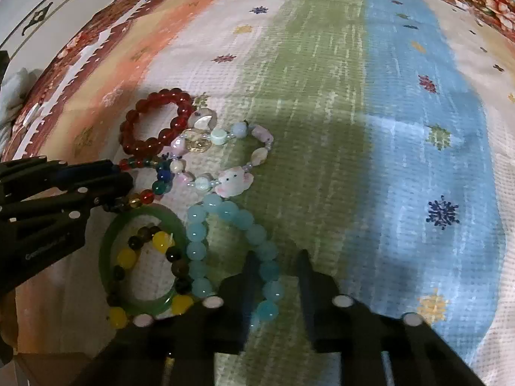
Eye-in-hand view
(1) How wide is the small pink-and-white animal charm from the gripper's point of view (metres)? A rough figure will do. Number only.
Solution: 0.02
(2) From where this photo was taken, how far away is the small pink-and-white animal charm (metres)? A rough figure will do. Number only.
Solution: 0.14
